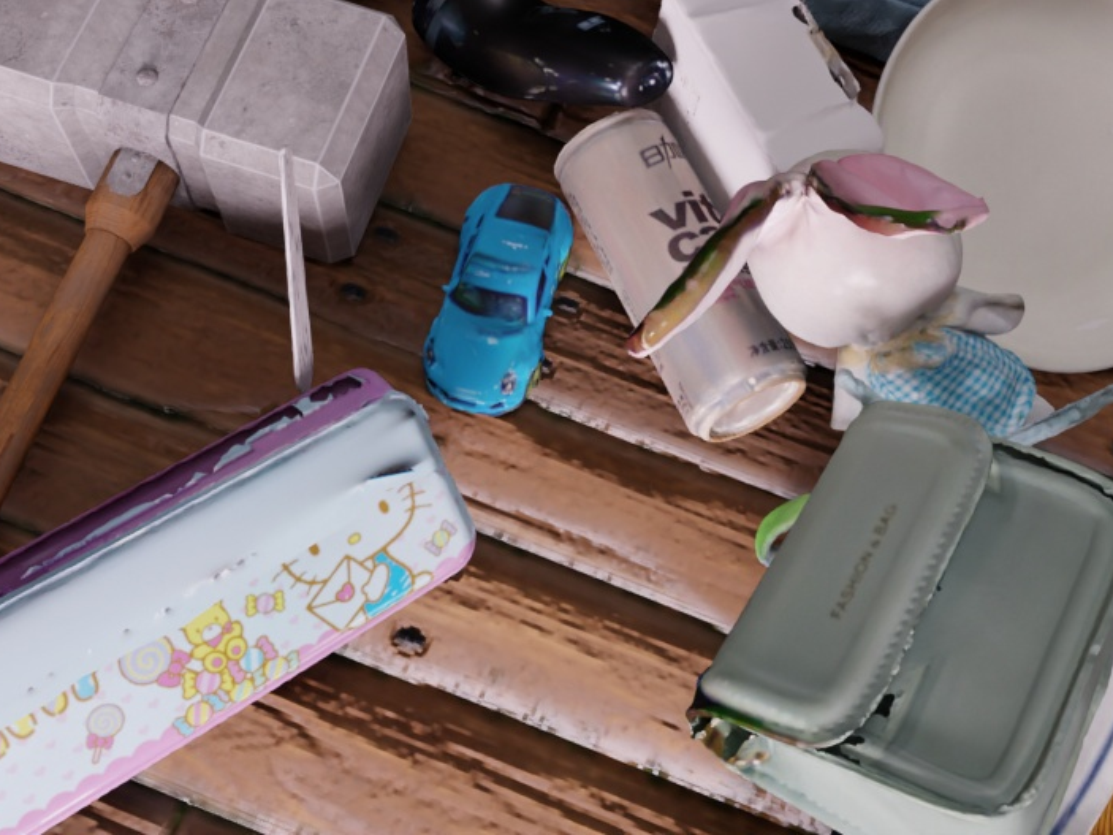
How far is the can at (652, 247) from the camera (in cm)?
59.9
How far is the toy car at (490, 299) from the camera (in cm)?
59.7
